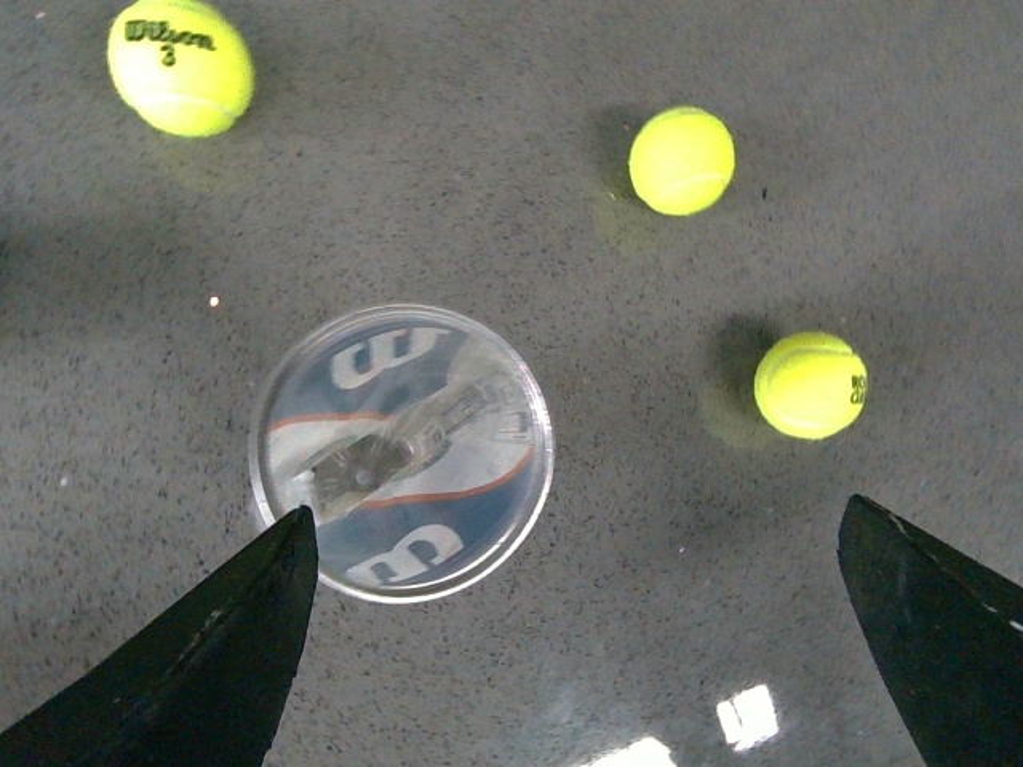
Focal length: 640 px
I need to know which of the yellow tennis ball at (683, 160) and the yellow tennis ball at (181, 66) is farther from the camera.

The yellow tennis ball at (683, 160)

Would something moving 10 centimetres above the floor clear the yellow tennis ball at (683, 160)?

Yes

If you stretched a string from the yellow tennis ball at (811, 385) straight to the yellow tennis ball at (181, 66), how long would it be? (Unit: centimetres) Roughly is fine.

38 centimetres

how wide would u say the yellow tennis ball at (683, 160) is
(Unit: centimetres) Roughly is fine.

7 centimetres

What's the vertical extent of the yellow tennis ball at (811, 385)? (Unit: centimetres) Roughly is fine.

7 centimetres

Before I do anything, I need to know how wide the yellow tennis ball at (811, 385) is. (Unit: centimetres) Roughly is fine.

6 centimetres

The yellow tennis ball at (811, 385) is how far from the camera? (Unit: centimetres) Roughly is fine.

37 centimetres

